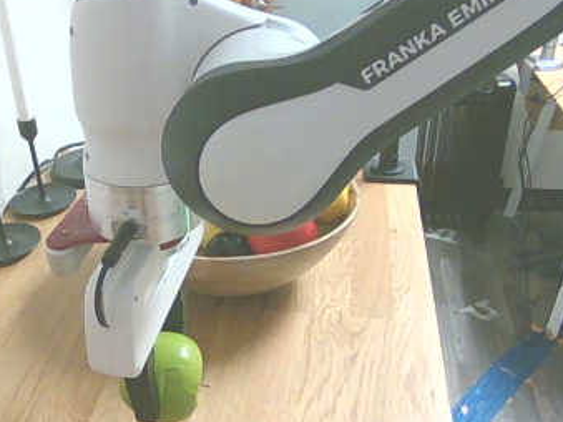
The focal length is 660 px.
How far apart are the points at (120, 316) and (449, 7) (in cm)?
26.6
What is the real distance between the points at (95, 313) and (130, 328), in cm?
2.5
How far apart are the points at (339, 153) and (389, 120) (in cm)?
2.9
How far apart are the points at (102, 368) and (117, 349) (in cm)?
2.2
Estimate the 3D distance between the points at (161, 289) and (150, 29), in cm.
19.6
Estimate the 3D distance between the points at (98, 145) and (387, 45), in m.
0.21
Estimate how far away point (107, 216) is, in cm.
46.5
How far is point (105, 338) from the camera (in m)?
0.44
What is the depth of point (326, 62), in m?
0.32
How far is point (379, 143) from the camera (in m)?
0.34
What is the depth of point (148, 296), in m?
0.47
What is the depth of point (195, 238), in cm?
58.5
